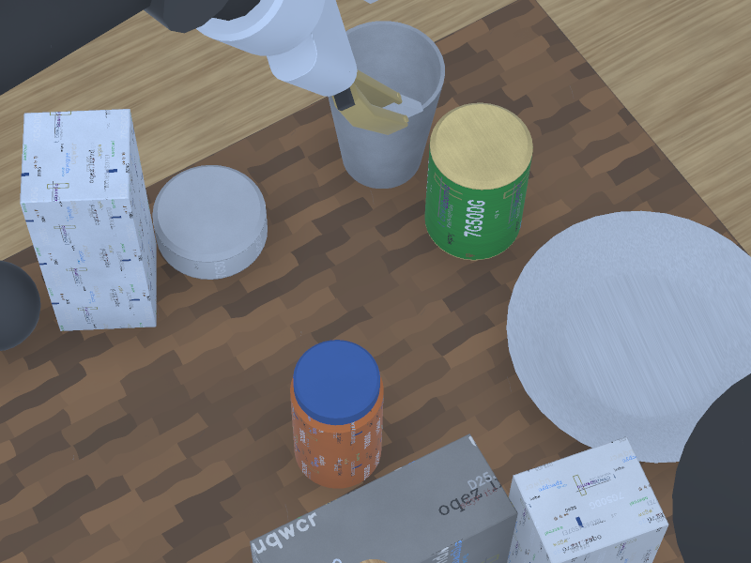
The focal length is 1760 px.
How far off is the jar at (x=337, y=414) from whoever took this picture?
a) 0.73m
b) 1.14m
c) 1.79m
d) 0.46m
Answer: b) 1.14m
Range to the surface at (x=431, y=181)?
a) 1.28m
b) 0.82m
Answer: a) 1.28m
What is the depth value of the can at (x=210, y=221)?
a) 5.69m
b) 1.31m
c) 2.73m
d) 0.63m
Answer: b) 1.31m
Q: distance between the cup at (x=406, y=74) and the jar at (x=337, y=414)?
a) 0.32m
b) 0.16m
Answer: a) 0.32m
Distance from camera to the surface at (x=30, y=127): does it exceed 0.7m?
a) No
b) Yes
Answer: b) Yes
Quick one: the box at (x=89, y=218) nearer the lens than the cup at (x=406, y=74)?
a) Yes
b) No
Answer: a) Yes
